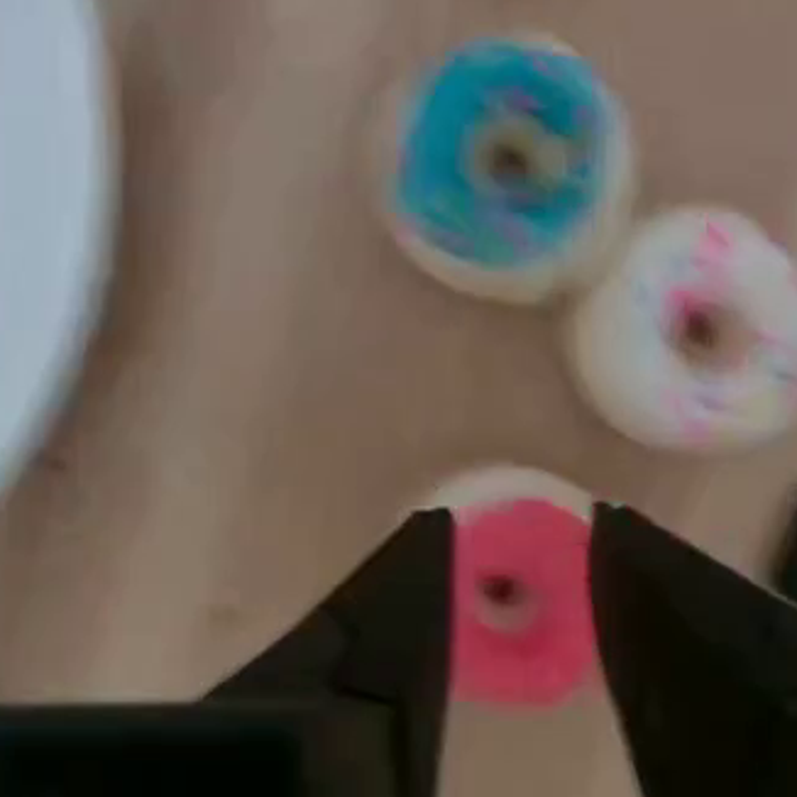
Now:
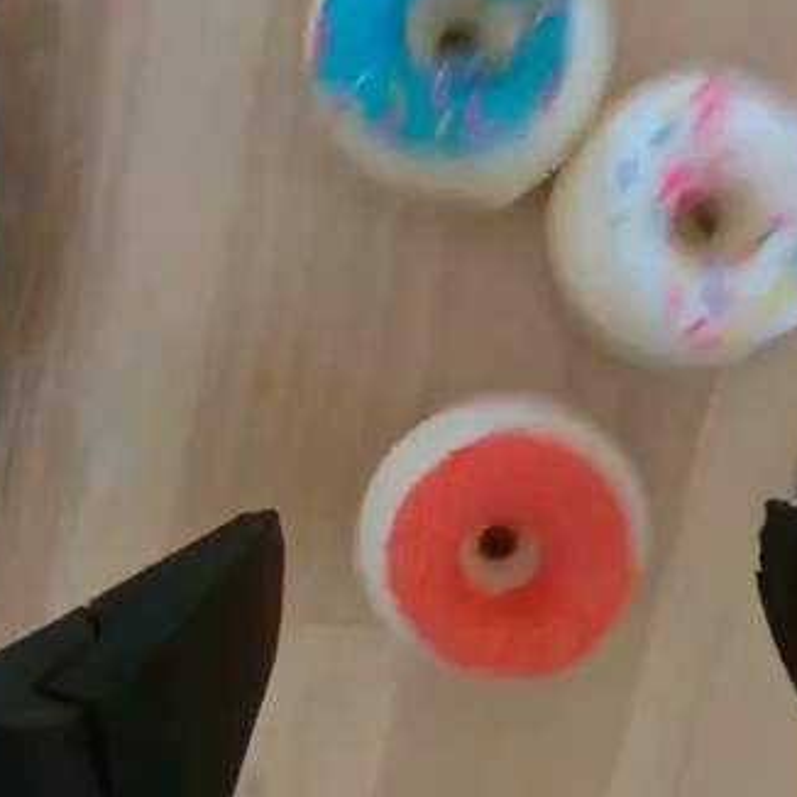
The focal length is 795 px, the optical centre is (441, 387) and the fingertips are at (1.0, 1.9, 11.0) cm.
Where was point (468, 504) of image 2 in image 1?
[481, 556]
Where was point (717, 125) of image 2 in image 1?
[719, 264]
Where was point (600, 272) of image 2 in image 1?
[611, 372]
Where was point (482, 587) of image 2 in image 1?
[493, 629]
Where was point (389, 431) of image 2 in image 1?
[417, 483]
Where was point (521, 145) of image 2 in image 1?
[556, 263]
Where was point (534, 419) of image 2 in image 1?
[542, 487]
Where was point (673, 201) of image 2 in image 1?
[677, 321]
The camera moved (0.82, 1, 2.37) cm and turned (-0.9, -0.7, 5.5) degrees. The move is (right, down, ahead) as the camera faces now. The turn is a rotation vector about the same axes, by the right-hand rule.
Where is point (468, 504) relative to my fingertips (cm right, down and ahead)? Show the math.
In image 1: (481, 556)
Lens distortion: small
With the camera's turn undone = (481, 556) rotated by (0.9, 0.7, -5.5) degrees = (506, 538)
Parallax in x = 506 - 468 = 38 px
Pixels from centre = 506 - 441 = 65 px
Depth = (focal length · move right - pixels from centre · move ahead) / parallax = (795 · 0.82 - 65 · 2.37) / 38 = (651.9 - 154.05) / 38 = 497.85 / 38 = 13.1 cm
Right of the camera = (x - centre x) · depth / focal length = (468 - 441) · 13.1 / 795 = 0.4 cm
Down from the camera = (y - centre y) · depth / focal length = (504 - 387) · 13.1 / 795 = 1.9 cm
Offset = (right, down, depth) - fingertips = (0.4, 1.9, 13.1) - (1.0, 1.9, 11.0) = (-0.6, 0.0, 2.1) cm
Between the fingers? no
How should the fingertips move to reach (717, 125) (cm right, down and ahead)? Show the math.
In image 1: (719, 264)
Lens distortion: small
With the camera's turn undone = (719, 264) rotated by (0.9, 0.7, -5.5) degrees = (717, 224)
Parallax in y = 224 - 125 = 99 px
Pixels from centre = 224 - 387 = -163 px
Depth = (focal length · move down - pixels from centre · move ahead) / parallax = (795 · 1 - (-163) · 2.37) / 99 = (795 - (-386.31)) / 99 = 1181.31 / 99 = 11.9 cm
Right of the camera = (x - centre x) · depth / focal length = (717 - 441) · 11.9 / 795 = 4.1 cm
Down from the camera = (y - centre y) · depth / focal length = (125 - 387) · 11.9 / 795 = -3.9 cm
Offset = (right, down, depth) - fingertips = (4.1, -3.9, 11.9) - (1.0, 1.9, 11.0) = (3.1, -5.8, 0.9) cm
Between the fingers? no
